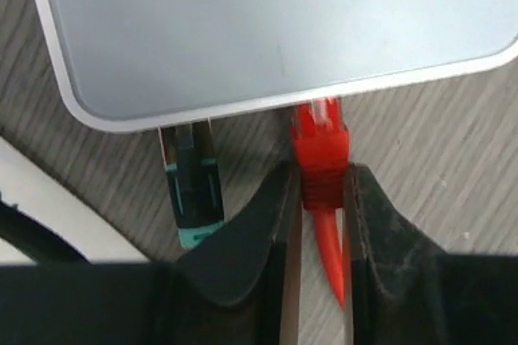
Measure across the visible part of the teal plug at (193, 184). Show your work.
Real size ≈ 1.2 cm
Opposite edges: (170, 189), (218, 180)
Size in the image = sqrt((218 - 170)^2 + (189 - 180)^2) = 49 px
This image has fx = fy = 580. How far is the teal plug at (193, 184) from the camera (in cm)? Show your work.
Distance = focal length * real size / size in the image = 580 * 1.2 / 49 = 14.2 cm
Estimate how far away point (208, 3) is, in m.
0.120
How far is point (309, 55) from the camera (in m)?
0.127
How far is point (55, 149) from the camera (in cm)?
14.0
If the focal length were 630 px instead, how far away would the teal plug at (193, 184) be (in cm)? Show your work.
Distance = focal length * real size / size in the image = 630 * 1.2 / 49 = 15.4 cm
